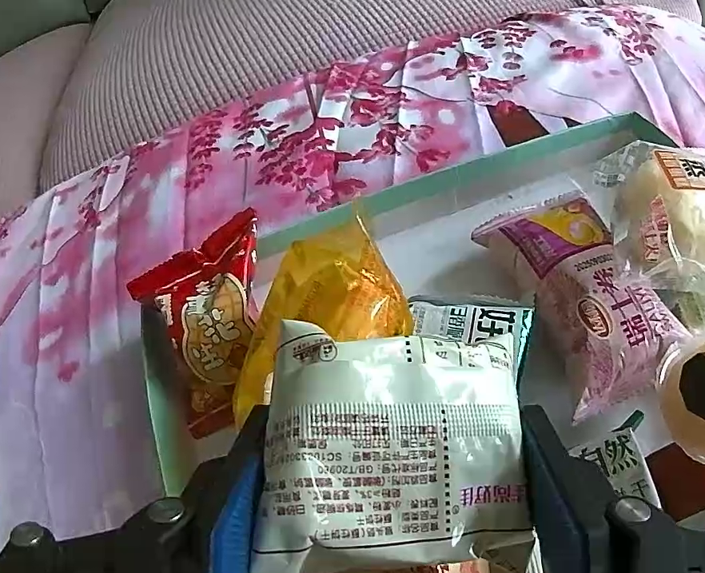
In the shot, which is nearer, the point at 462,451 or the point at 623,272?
the point at 462,451

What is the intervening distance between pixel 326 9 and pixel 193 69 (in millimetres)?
134

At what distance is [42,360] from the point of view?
0.253m

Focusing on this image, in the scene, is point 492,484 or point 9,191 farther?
point 9,191

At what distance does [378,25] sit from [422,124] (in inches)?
5.99

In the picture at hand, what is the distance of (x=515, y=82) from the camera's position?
12.31 inches

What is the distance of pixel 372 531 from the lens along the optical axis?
87mm

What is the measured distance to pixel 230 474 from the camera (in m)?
0.090

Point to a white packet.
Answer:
[397,451]

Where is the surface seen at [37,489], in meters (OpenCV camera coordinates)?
(-0.173, 0.108, 0.210)

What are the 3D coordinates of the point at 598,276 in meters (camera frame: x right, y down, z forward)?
(0.096, -0.004, 0.175)

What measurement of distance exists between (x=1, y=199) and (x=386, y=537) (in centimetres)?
51.7

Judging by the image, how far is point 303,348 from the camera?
0.106 meters

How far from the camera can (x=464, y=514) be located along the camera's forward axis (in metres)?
0.092

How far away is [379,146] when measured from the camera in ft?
0.961

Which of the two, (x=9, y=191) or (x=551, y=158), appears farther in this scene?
(x=9, y=191)

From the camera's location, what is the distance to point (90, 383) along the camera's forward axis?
0.239 meters

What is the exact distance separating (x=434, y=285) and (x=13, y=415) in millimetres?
257
